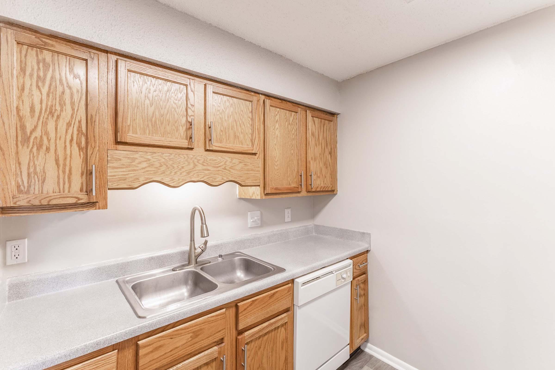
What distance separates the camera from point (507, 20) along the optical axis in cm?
150

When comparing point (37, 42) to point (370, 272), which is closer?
point (37, 42)

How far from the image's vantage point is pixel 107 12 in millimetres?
1191

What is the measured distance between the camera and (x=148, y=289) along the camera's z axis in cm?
150

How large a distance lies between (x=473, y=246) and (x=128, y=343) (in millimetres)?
2008

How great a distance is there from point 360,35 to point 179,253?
1897 mm

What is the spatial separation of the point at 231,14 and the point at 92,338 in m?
1.70

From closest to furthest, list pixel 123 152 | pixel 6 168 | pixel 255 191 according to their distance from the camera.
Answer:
pixel 6 168 < pixel 123 152 < pixel 255 191

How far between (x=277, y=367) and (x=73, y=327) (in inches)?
43.0

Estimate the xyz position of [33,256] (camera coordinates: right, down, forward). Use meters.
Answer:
(-1.22, 0.36, 1.25)

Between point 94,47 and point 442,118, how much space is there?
83.7 inches

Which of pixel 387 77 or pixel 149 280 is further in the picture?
pixel 387 77

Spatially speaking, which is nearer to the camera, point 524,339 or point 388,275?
point 524,339

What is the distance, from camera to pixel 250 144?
5.79 feet

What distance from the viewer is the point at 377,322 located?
215 cm

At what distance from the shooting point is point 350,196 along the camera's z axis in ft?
7.71

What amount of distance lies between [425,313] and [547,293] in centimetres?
71

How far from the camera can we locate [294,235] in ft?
8.03

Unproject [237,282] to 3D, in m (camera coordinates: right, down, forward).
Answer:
(-0.29, 0.70, 1.82)

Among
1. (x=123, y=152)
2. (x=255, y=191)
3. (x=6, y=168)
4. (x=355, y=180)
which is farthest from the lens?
(x=355, y=180)

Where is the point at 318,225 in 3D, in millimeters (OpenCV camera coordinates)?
(430, 418, 2617)

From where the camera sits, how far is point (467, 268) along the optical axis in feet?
5.51

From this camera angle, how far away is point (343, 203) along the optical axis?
7.89 feet
